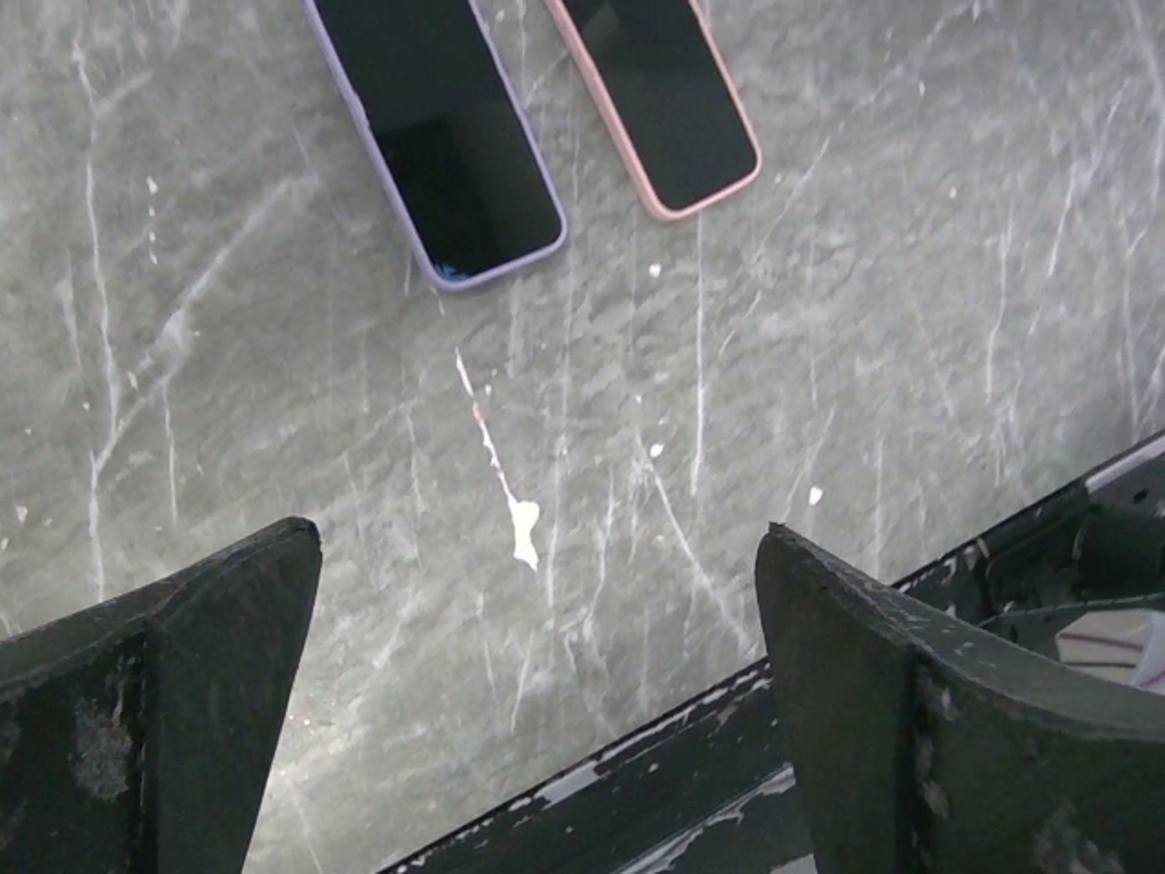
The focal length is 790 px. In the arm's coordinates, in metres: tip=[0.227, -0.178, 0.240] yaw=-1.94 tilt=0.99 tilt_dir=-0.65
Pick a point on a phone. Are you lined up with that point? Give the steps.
Phone: pixel (430, 101)
Where the gripper would land if it went straight down: (360, 500)
Gap right in the image ≈ 0.025 m
Gap up in the image ≈ 0.183 m
Image right, in the arm's axes = (cos(yaw), sin(yaw)) = (cos(-1.94), sin(-1.94)) = (-0.361, -0.933)
Image up, in the arm's axes = (-sin(yaw), cos(yaw)) = (0.933, -0.361)
Move = gap right × image right + gap up × image up = 0.025 × (-0.361, -0.933) + 0.183 × (0.933, -0.361) = (0.162, -0.089) m
New position = tip + move = (0.227, -0.178) + (0.162, -0.089) = (0.389, -0.267) m
Distance to move = √(0.162² + (-0.089)²) = 0.185 m
Lined up (within 0.02 m)? 0.185 ≥ 0.02, so no
